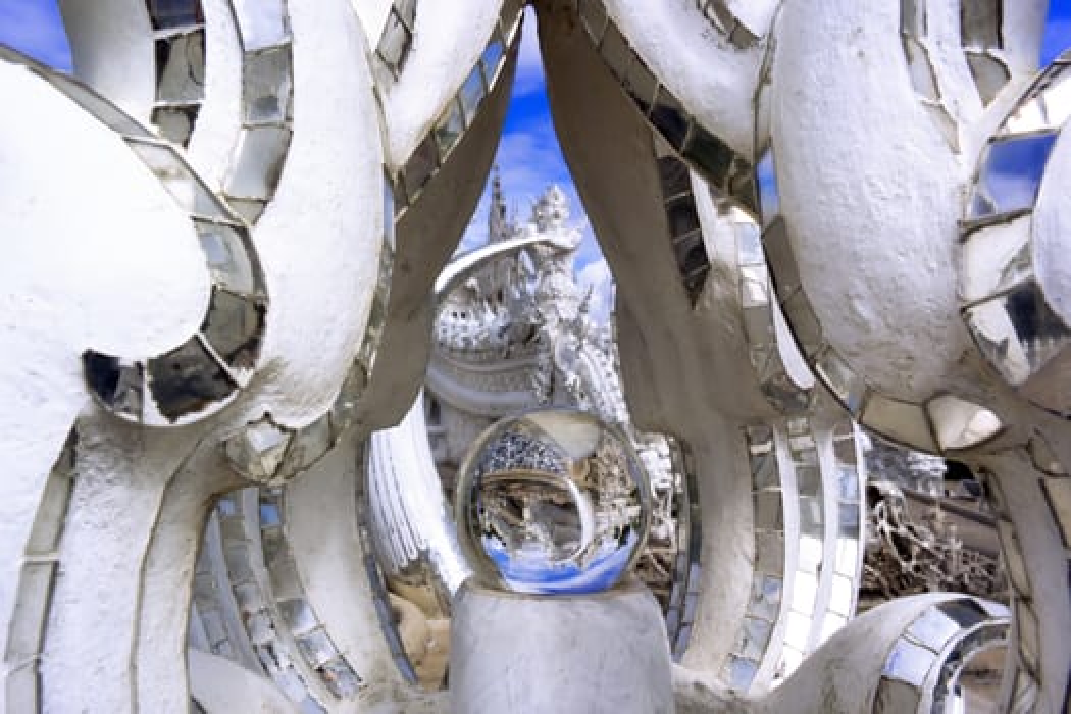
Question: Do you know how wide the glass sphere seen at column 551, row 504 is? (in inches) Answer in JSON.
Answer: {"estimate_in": 3.4}

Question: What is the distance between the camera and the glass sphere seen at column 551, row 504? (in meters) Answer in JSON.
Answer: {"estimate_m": 0.771}

